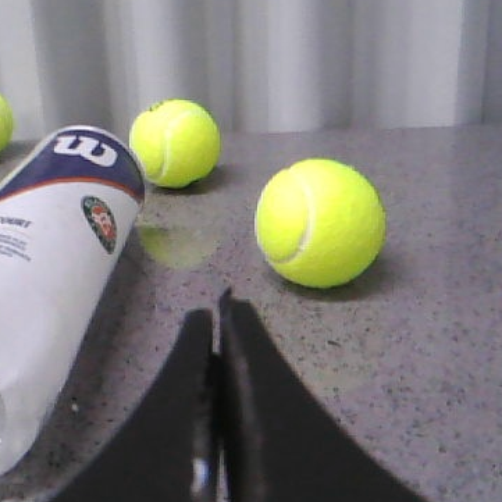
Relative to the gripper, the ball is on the left.
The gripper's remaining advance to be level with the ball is 364mm.
